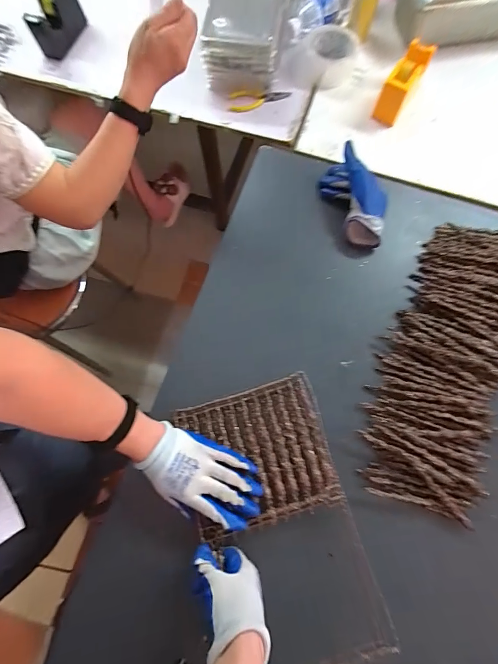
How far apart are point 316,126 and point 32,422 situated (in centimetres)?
72.8

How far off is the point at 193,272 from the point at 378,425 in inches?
43.34

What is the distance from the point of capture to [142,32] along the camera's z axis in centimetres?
46.9

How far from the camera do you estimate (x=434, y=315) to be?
0.56m

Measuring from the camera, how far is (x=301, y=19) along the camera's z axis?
726 millimetres

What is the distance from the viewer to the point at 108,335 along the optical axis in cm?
138.6

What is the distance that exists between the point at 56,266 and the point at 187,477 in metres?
0.63

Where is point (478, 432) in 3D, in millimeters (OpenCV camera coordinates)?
(344, 151, 497)

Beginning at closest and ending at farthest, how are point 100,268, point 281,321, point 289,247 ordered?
point 289,247, point 281,321, point 100,268

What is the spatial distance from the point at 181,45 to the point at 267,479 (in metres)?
0.66

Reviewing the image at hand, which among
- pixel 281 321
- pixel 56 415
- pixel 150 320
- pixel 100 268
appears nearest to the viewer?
pixel 56 415

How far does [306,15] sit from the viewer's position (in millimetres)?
722

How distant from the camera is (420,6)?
2.168 feet

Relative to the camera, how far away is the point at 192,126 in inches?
42.77

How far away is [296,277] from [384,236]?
17.9cm

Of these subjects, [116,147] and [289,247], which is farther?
[289,247]

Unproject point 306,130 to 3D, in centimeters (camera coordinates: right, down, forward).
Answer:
(11.8, -41.8, 68.6)

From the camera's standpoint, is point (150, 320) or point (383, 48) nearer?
point (383, 48)

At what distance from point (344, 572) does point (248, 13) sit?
42.24 inches

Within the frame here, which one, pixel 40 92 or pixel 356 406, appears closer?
pixel 356 406

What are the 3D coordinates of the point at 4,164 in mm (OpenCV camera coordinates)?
(-357, -245, 484)

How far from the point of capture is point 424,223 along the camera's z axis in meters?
0.62

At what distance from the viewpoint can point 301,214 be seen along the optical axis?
2.014ft
